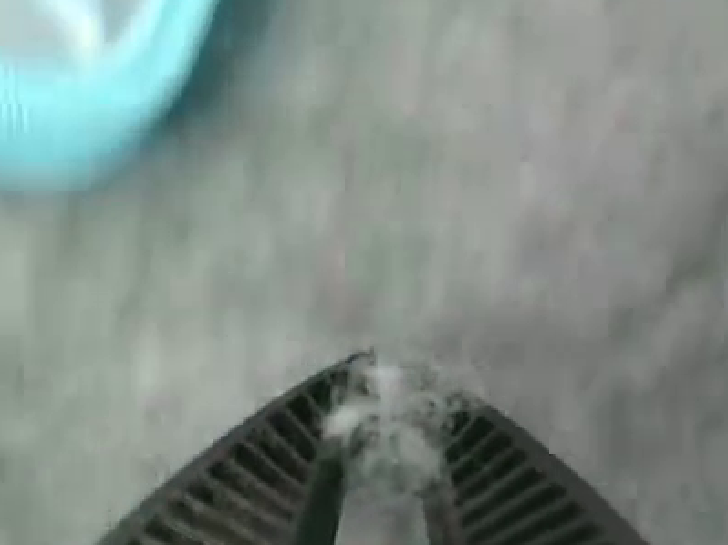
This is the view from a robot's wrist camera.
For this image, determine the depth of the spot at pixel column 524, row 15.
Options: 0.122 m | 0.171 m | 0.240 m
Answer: 0.171 m
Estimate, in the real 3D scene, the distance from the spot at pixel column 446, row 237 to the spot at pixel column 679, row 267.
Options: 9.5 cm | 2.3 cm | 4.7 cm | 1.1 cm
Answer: 4.7 cm
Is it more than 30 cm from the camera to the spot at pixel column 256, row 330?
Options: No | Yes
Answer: No
